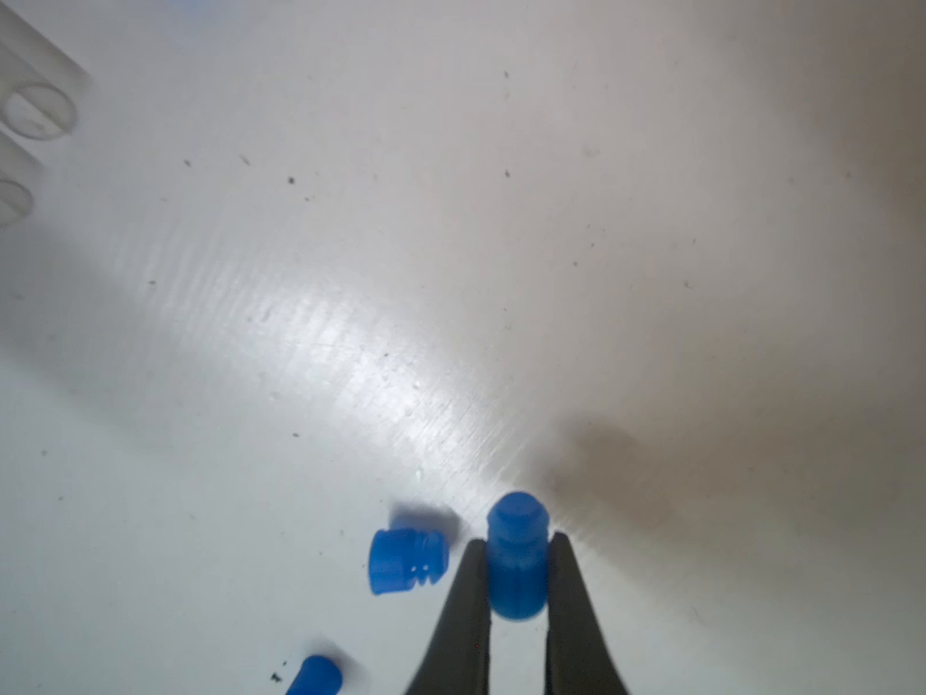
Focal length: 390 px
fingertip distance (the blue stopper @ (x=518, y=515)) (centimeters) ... 2
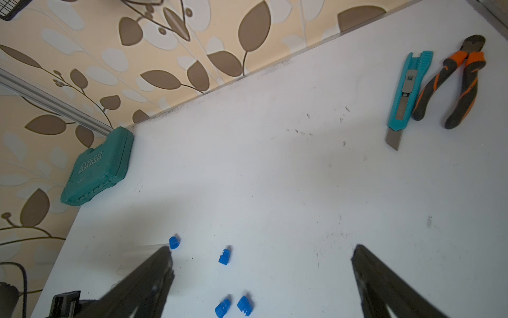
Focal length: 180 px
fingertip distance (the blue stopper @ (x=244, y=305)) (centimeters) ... 22
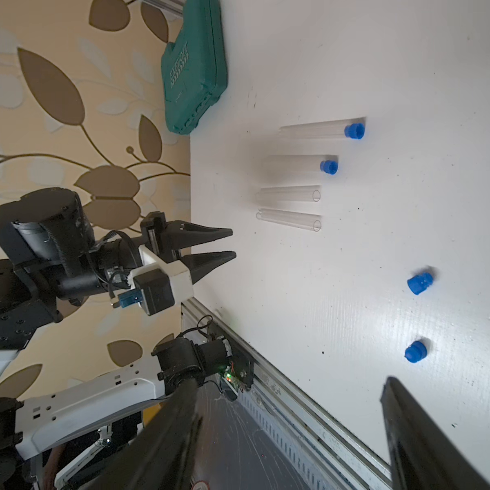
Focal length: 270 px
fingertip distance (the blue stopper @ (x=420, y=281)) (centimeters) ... 21
